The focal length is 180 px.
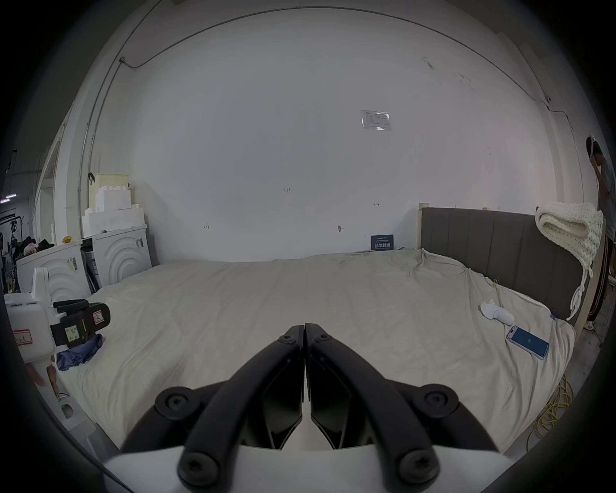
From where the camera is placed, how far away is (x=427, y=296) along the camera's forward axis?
531 millimetres

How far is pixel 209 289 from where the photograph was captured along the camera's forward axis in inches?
28.32

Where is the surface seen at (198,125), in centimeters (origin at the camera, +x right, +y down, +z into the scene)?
(-87.0, -95.9, 106.5)

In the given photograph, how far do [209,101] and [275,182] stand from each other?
949 millimetres

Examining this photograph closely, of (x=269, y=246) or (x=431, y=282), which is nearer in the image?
(x=431, y=282)

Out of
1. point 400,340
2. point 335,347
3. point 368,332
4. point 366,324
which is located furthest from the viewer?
point 366,324

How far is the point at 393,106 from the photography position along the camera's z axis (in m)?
1.015

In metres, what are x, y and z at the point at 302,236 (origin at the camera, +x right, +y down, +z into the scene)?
(-0.042, -0.075, 1.233)

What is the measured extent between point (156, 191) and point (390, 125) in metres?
1.958

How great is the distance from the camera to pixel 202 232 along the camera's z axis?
1.242m

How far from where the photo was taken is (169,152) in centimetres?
110.5

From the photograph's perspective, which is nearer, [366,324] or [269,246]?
[366,324]

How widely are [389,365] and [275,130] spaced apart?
4.495ft

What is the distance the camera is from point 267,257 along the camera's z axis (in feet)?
4.155

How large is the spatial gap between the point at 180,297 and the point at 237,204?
76.9cm

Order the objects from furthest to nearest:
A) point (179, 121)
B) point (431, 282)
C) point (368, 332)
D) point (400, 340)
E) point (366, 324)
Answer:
1. point (179, 121)
2. point (431, 282)
3. point (366, 324)
4. point (368, 332)
5. point (400, 340)

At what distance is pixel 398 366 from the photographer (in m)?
0.300

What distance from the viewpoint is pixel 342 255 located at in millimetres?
1160

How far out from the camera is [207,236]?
1.246 meters

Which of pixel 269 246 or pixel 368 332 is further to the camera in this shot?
pixel 269 246

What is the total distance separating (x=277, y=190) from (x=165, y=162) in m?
1.056

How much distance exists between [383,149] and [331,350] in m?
1.363

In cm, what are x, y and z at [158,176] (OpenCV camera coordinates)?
(-129.9, -61.4, 114.7)
